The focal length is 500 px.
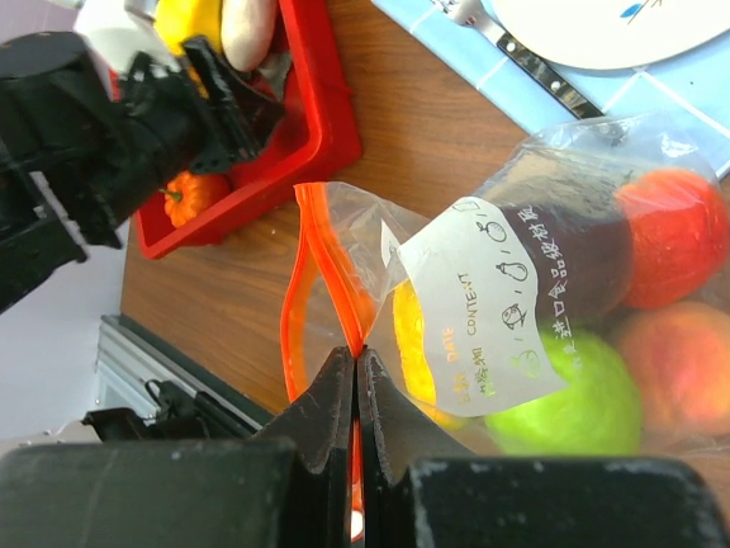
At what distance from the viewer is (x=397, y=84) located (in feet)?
1.44

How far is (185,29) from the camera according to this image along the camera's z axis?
466 mm

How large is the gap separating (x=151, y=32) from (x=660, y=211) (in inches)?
13.55

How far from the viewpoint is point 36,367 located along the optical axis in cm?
72.2

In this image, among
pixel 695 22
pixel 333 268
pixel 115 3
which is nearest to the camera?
pixel 333 268

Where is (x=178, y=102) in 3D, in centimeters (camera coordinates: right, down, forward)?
(-13.8, -12.7, 37.0)

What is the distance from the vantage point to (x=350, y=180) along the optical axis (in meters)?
0.47

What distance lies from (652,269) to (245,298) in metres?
0.43

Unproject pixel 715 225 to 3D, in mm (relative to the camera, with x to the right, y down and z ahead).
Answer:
(173, -24, 246)

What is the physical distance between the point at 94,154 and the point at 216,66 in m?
0.12

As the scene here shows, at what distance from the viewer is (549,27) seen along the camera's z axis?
0.35 m

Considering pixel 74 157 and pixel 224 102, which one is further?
pixel 224 102

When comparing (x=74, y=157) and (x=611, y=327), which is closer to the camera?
(x=611, y=327)

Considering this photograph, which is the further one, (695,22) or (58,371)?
(58,371)

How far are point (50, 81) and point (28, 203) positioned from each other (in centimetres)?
7.3

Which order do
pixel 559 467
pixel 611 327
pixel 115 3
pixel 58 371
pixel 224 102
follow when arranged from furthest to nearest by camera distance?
pixel 58 371 → pixel 224 102 → pixel 115 3 → pixel 611 327 → pixel 559 467

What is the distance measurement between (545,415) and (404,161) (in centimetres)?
27.3

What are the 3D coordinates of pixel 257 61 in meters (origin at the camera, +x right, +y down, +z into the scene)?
(-0.107, -0.212, 0.503)

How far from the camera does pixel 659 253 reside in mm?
241

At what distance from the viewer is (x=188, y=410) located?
2.050ft

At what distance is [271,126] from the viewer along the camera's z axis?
449 mm

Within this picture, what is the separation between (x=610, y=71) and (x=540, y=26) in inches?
2.31

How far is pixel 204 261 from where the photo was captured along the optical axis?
2.026ft
